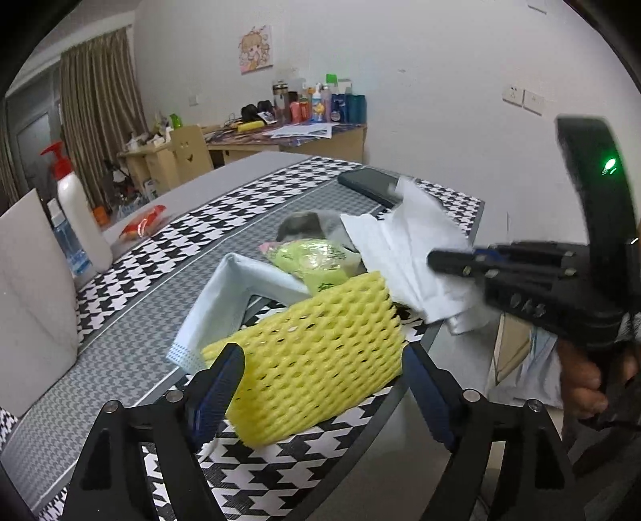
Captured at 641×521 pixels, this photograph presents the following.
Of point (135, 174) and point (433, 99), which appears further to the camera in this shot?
point (135, 174)

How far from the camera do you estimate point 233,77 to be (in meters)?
1.16

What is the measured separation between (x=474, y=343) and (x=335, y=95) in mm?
1165

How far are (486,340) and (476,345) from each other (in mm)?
12

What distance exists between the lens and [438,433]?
6.4 cm

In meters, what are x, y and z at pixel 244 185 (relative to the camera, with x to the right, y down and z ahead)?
(-0.134, -0.162, 0.392)

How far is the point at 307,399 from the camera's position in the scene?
11.8 cm

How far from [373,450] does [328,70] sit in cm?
134.3

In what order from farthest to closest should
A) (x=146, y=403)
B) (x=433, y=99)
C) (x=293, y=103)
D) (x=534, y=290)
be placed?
(x=293, y=103) → (x=433, y=99) → (x=146, y=403) → (x=534, y=290)

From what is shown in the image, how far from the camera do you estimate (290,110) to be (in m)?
0.98

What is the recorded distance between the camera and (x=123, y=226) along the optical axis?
0.33 metres

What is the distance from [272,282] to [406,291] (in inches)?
3.69

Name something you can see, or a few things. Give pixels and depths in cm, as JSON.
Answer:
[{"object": "houndstooth tabletop", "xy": [281, 481], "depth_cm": 10.0}]

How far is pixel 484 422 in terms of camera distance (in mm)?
53

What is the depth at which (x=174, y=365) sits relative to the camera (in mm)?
153

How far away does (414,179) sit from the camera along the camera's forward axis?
1.307 feet

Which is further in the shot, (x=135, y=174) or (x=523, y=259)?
(x=135, y=174)

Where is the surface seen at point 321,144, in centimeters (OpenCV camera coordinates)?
(-0.1, -46.7, 76.7)
